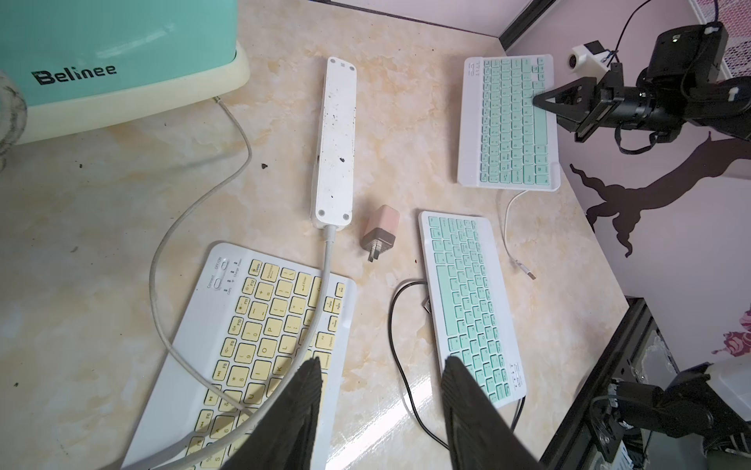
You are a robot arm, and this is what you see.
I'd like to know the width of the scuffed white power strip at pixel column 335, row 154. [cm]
Approximately 4.4 cm
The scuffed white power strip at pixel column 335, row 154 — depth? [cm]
Approximately 31.0 cm
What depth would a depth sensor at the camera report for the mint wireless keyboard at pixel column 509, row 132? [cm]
Approximately 43.1 cm
